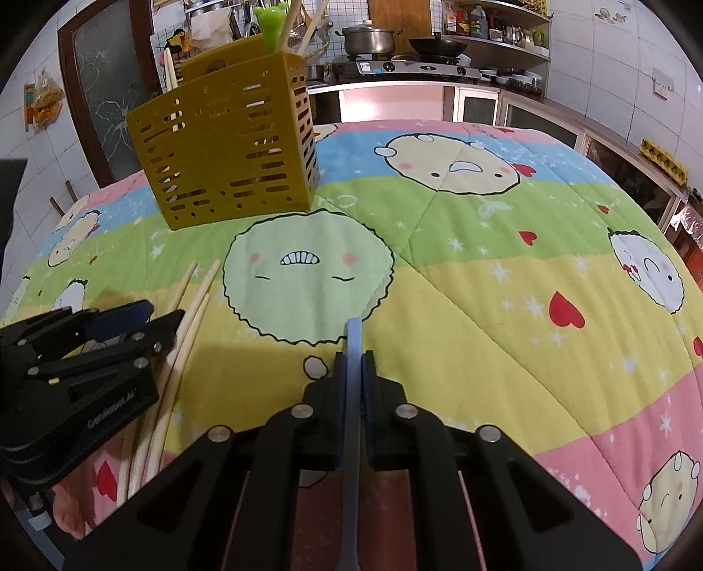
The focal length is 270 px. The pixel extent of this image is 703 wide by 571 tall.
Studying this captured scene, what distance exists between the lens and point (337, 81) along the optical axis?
36.18 inches

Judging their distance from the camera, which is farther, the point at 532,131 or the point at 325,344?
the point at 532,131

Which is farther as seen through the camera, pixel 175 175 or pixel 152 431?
pixel 175 175

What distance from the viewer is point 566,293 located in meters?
0.127

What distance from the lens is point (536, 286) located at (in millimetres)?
135

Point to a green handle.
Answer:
(271, 24)

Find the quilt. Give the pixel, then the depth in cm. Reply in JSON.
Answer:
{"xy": [483, 307], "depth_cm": 13.2}

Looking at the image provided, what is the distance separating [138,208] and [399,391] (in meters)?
0.371

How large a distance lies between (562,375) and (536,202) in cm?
15.7

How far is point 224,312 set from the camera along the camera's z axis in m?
0.148

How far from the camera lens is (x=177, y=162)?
0.173 metres

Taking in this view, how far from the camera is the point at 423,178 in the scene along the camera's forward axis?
0.731ft

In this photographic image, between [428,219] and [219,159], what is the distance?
167mm

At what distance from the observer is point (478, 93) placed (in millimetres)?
997

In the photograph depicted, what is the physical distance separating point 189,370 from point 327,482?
0.093 meters

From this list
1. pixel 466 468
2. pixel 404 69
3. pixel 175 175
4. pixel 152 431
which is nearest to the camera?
pixel 466 468

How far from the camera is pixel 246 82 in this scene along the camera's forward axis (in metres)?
0.134

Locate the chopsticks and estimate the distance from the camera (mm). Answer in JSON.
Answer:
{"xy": [184, 333], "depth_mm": 139}

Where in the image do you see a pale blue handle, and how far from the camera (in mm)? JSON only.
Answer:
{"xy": [353, 395], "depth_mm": 108}

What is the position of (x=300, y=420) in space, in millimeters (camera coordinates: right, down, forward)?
(-15, 38, 71)

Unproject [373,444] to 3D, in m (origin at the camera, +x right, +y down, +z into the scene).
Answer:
(0.006, 0.044, 0.068)
